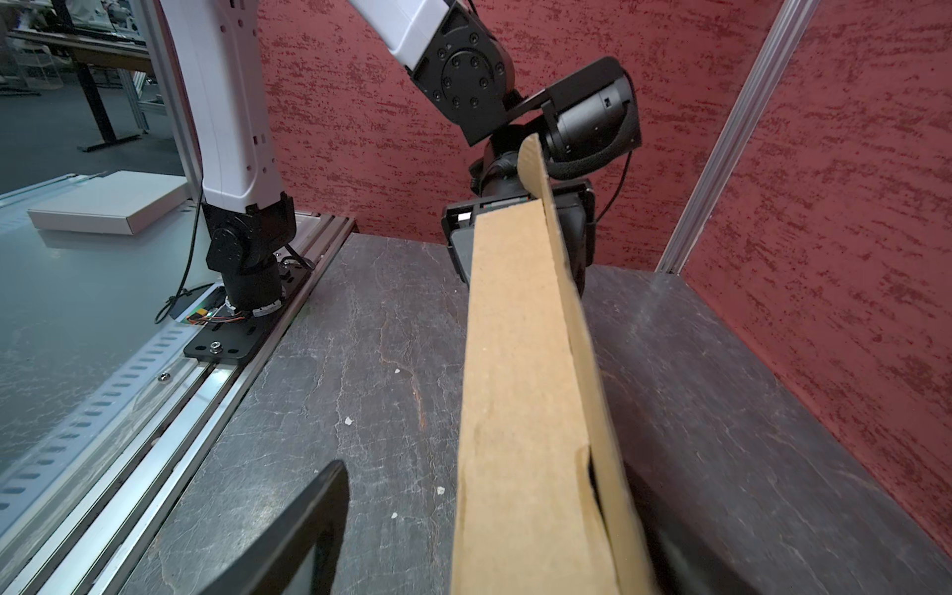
Work out how much the end effector should move sideways and vertically to point at the paper box at 514,361. Measure in meters.

0.015 to the right; 0.022 up

How far forward, along the gripper's axis, is the paper box at 514,361 from the tips of the jaws, in meters? Number only.

0.022

